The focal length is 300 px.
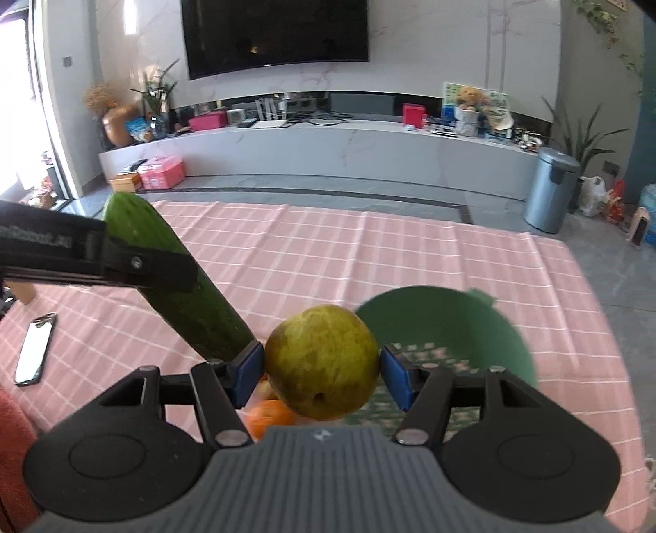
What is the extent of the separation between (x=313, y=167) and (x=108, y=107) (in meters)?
1.881

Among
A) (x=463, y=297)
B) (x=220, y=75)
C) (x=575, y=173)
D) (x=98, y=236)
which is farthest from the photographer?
(x=220, y=75)

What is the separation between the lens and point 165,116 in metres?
1.887

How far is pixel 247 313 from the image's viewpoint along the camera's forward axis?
411mm

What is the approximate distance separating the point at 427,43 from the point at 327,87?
26.88 inches

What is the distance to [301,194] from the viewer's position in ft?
5.314

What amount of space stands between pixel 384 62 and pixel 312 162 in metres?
0.773

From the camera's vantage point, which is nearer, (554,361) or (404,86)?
(554,361)

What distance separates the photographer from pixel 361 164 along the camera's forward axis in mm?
1676

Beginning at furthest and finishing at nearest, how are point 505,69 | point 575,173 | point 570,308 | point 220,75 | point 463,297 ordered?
point 220,75 > point 505,69 > point 575,173 > point 570,308 > point 463,297

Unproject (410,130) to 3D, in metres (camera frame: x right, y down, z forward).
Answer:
(0.486, -0.807, 1.526)

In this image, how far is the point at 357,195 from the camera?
1.583 m

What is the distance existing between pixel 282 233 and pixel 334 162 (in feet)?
4.229

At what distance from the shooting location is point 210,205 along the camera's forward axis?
67.6 centimetres

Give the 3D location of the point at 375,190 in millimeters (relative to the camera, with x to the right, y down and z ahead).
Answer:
(289, -467, 1614)

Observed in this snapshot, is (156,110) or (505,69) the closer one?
(505,69)

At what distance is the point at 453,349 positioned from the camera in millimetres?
330

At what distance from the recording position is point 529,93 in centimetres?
129.8

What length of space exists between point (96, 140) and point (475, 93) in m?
3.073

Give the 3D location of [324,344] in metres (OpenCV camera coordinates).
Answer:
(0.001, 0.028, 0.121)

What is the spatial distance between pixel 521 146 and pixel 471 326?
165.8 centimetres

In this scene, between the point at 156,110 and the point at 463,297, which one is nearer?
the point at 463,297

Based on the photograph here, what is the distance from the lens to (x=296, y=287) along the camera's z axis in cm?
44.9
